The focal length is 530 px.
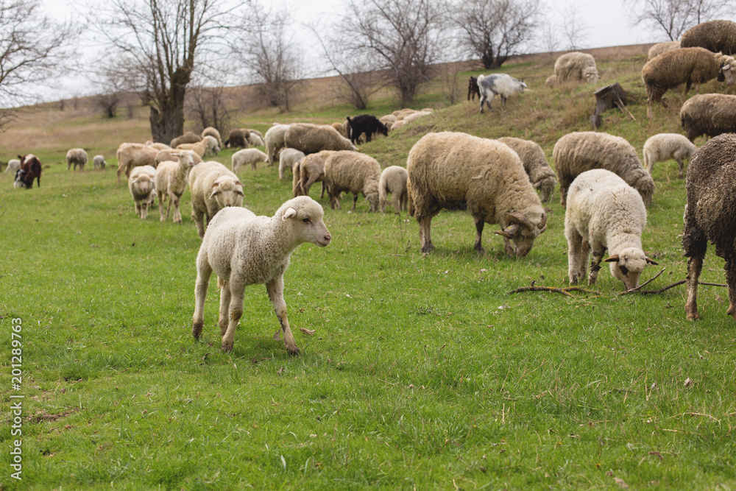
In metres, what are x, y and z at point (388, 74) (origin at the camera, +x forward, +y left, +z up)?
(44.12, -1.75, 14.28)

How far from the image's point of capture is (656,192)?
13.7 metres

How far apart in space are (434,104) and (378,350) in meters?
38.4

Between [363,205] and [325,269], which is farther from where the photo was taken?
[363,205]

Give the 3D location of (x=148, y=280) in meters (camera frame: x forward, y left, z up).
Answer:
(8.91, 3.71, -0.60)

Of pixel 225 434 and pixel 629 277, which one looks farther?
pixel 629 277

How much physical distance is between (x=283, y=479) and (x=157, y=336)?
3.56 m

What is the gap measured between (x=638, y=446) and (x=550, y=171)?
1181 cm

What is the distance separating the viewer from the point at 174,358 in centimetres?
573

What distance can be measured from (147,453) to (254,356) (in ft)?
6.78

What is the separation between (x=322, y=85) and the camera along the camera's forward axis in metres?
63.9

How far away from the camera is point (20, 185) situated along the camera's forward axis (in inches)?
948

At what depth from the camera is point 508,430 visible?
157 inches

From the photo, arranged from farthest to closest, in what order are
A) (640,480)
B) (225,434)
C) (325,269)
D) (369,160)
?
(369,160), (325,269), (225,434), (640,480)

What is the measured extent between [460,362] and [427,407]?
3.42 feet

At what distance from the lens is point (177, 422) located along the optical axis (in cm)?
414

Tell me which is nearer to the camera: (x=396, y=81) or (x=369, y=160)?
(x=369, y=160)

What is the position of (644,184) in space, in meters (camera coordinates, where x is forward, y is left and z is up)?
(12.30, -6.44, 1.42)

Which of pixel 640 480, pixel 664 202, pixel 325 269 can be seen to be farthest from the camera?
pixel 664 202

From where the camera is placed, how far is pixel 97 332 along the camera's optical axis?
644cm

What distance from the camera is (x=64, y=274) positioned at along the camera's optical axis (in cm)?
921

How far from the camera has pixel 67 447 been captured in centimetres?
382

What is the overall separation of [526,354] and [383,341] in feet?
5.30
